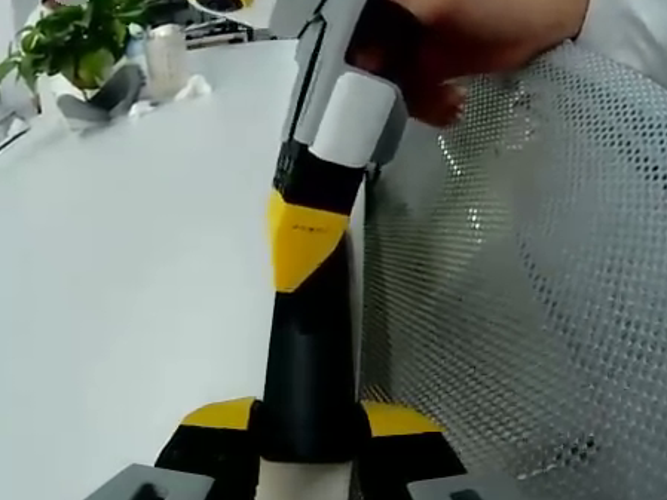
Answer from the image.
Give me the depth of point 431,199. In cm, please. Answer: about 19.2 cm
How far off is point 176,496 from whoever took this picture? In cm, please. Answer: about 4.6 cm
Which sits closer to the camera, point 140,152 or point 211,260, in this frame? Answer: point 211,260
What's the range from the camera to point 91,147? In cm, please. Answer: about 34.2 cm
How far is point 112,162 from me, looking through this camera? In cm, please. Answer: about 29.8 cm
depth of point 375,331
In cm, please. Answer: about 18.4 cm
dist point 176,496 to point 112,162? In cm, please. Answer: about 37.8 cm
